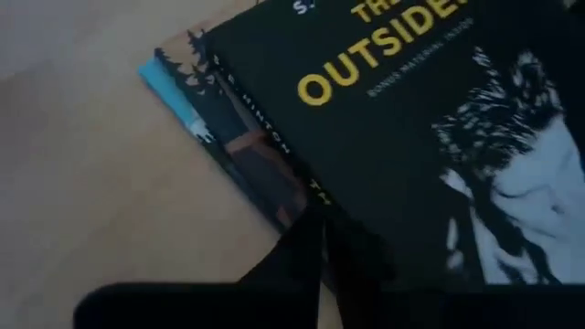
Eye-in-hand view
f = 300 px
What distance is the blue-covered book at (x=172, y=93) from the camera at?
Close to 13.6 cm.
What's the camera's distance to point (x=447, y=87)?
I'd estimate 12.5 cm.
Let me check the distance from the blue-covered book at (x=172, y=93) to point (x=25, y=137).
It comes to 6.3 cm.
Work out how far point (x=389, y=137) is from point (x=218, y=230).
Straight line: 8.2 cm.
